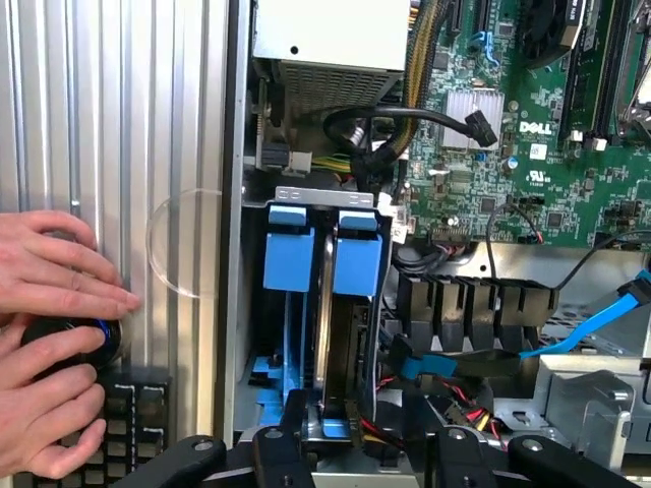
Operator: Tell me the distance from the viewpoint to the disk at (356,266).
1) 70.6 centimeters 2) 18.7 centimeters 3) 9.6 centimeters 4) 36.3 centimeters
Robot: 2)
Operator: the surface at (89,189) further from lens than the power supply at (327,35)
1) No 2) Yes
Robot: 2)
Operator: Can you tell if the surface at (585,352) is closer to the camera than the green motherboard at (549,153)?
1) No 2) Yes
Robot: 2)
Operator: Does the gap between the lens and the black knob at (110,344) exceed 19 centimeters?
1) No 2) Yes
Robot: 2)
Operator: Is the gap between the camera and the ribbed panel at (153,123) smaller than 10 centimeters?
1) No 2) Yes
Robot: 1)
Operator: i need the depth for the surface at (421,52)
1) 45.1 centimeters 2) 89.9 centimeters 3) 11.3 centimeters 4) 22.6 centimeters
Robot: 4)
